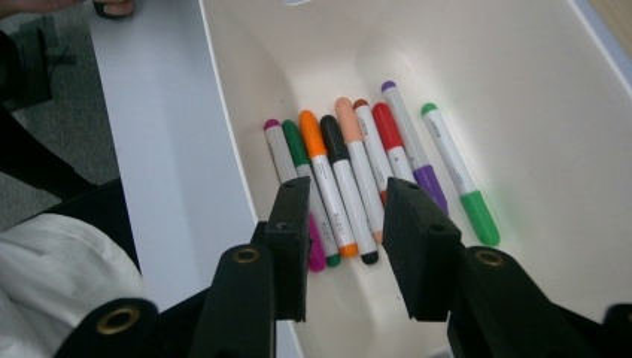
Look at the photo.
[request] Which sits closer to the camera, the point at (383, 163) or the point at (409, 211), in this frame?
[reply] Going with the point at (409, 211).
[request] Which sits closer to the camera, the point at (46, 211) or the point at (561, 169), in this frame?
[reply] Going with the point at (561, 169).
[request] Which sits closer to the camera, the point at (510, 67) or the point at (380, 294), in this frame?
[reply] Going with the point at (510, 67).
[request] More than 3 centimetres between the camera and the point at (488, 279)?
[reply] Yes
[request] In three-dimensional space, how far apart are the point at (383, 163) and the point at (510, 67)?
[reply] Looks like 11 centimetres.
